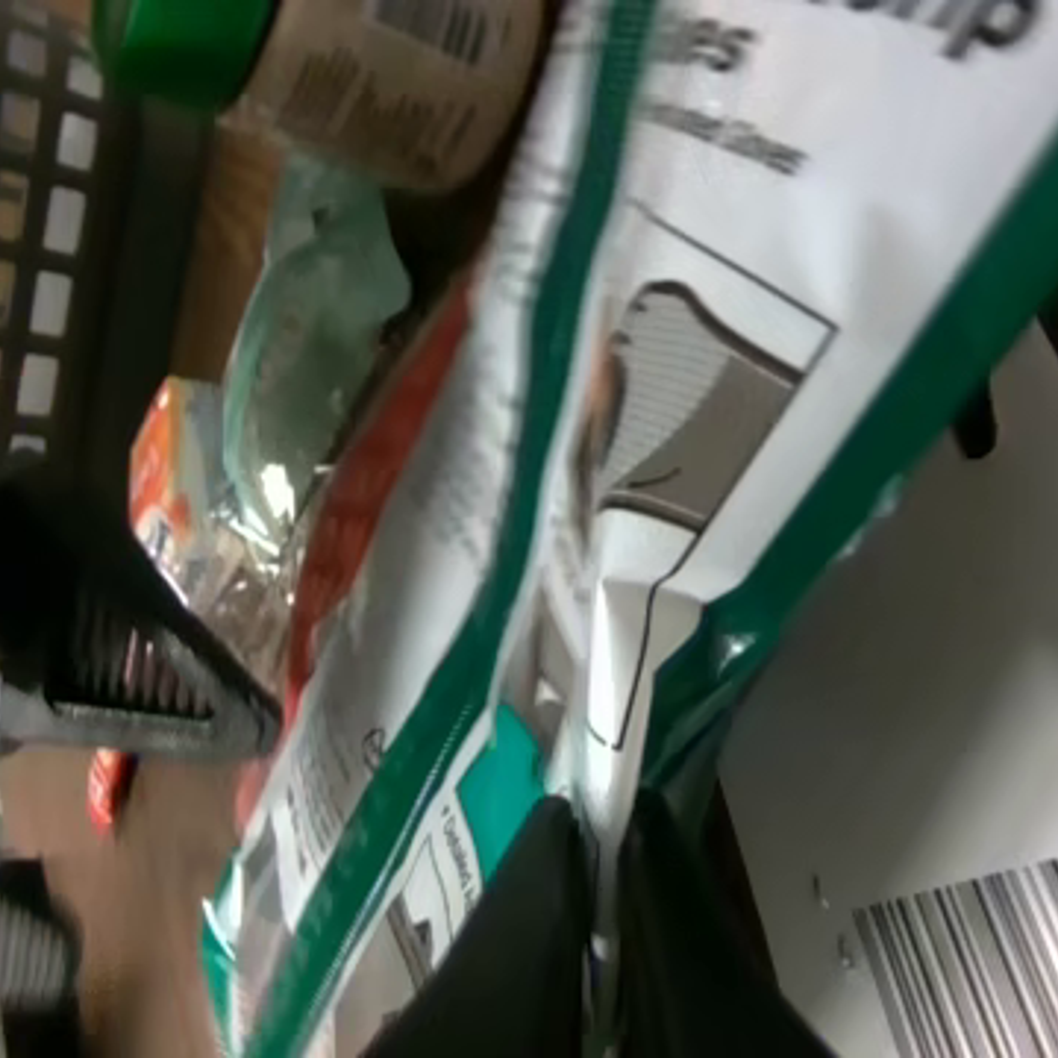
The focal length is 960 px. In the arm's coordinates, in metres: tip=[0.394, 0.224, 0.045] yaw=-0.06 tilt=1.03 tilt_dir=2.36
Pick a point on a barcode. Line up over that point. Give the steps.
Barcode: pixel (1006, 965)
Spot straight below the gripper: (900, 829)
Offset right in the image ≈ 0.014 m
Offset up in the image ≈ -0.014 m
Image right, in the arm's axes = (cos(yaw), sin(yaw)) = (cos(-0.06), sin(-0.06)) = (0.998, -0.060)
Image up, in the arm's axes = (-sin(yaw), cos(yaw)) = (0.060, 0.998)
Move = offset right * image right + offset up * image up = 0.014 * (0.998, -0.060) + (-0.014) * (0.060, 0.998) = (0.013, -0.015) m
Target = tip + move = (0.394, 0.224) + (0.013, -0.015) = (0.407, 0.209) m
Distance to move = sqrt(0.013^2 + (-0.015)^2) = 0.01985 m
Lined up before the move (within 0.02 m)? 0.01985 < 0.02, so yes
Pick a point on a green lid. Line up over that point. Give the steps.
Green lid: pixel (174, 45)
Spot straight below the gripper: (900, 829)
Offset right in the image ≈ -0.101 m
Offset up in the image ≈ 0.140 m
Image right, in the arm's axes = (cos(yaw), sin(yaw)) = (cos(-0.06), sin(-0.06)) = (0.998, -0.060)
Image up, in the arm's axes = (-sin(yaw), cos(yaw)) = (0.060, 0.998)
Move = offset right * image right + offset up * image up = -0.101 * (0.998, -0.060) + 0.140 * (0.060, 0.998) = (-0.092, 0.146) m
Target = tip + move = (0.394, 0.224) + (-0.092, 0.146) = (0.302, 0.370) m
Distance to move = sqrt((-0.092)^2 + 0.146^2) = 0.173 m
Lined up before the move (within 0.02 m)? 0.173 >= 0.02, so no
